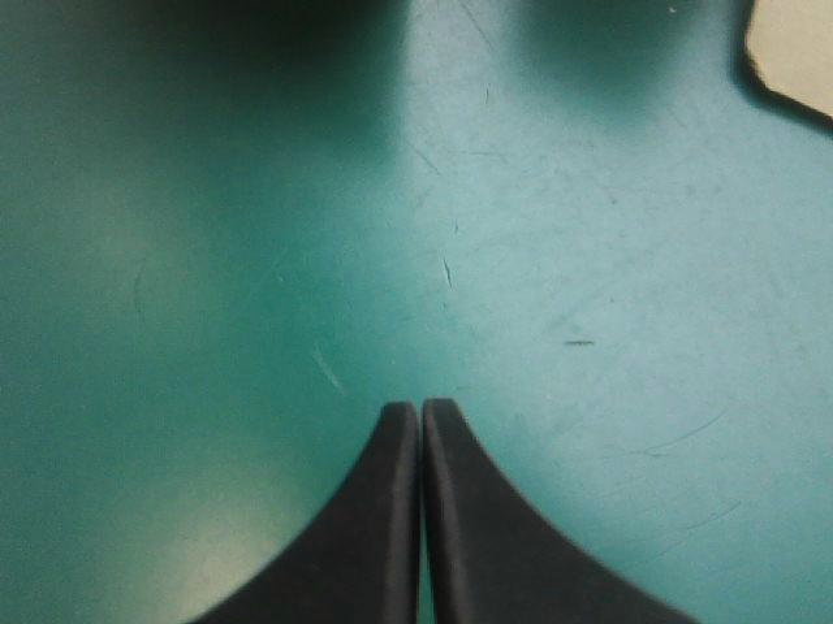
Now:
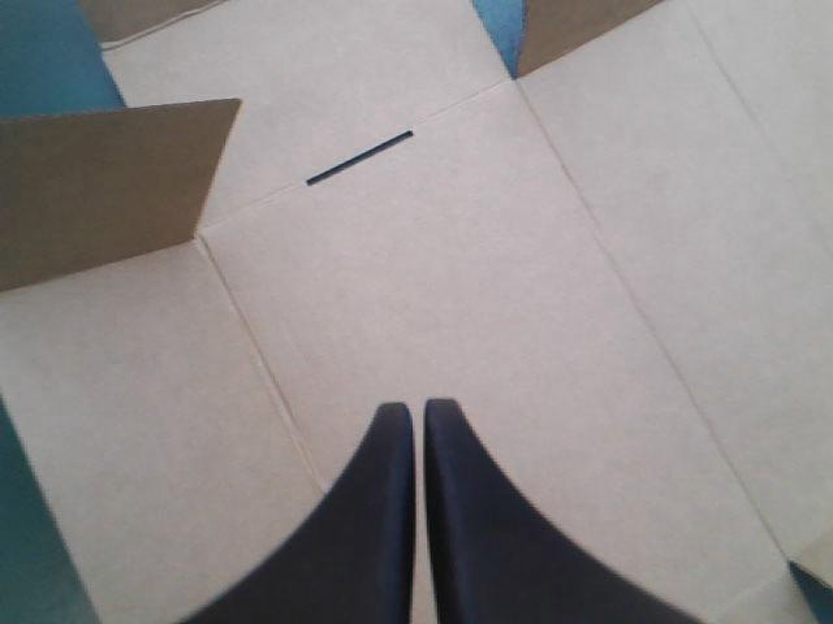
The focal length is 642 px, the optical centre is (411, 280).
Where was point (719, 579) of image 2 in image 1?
out of view
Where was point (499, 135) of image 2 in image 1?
out of view
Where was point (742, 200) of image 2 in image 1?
out of view
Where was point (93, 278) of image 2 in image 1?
out of view
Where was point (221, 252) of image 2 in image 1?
out of view
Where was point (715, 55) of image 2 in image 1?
out of view
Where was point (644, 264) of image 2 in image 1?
out of view
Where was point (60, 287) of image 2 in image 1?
out of view
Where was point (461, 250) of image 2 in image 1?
out of view
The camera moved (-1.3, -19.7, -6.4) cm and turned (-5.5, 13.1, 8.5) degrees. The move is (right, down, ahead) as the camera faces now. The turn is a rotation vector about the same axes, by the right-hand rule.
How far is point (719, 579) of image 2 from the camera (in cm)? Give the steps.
In image 1: out of view, so can't triangulate
Depth ≈ 31.3 cm
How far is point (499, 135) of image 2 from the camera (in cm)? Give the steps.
In image 1: out of view, so can't triangulate
Depth ≈ 34.2 cm
